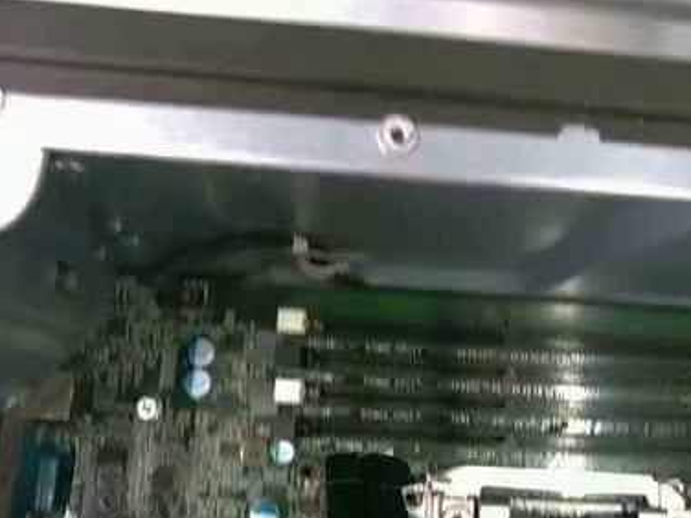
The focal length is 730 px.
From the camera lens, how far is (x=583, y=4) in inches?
11.47

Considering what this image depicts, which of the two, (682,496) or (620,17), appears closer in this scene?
(682,496)

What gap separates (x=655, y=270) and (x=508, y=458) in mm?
75

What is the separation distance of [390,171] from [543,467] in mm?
171

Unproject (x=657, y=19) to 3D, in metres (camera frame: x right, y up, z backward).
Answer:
(0.126, 0.097, -0.293)

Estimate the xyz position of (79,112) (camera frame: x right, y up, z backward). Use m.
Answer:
(-0.032, 0.017, -0.085)

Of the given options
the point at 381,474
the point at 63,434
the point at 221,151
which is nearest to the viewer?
the point at 221,151

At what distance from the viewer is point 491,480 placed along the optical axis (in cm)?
22.9

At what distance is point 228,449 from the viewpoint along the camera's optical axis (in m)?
0.223

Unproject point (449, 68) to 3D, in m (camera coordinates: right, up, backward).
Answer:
(0.013, 0.024, -0.089)

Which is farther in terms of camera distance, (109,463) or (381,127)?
(109,463)

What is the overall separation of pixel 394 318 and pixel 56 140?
0.162m

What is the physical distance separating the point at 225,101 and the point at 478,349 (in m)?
0.166

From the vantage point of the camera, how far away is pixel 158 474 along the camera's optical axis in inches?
8.65

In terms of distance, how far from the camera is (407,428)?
9.05 inches

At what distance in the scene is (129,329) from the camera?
226mm

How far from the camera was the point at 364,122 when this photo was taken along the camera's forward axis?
0.089m

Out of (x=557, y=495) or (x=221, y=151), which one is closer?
(x=221, y=151)

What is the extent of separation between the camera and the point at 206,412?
224 millimetres

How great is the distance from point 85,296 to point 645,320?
0.177 metres

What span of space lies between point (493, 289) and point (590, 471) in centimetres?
6.4

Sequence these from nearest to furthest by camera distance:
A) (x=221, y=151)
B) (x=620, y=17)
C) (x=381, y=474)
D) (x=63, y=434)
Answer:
(x=221, y=151), (x=381, y=474), (x=63, y=434), (x=620, y=17)

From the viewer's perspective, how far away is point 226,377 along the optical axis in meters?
0.227
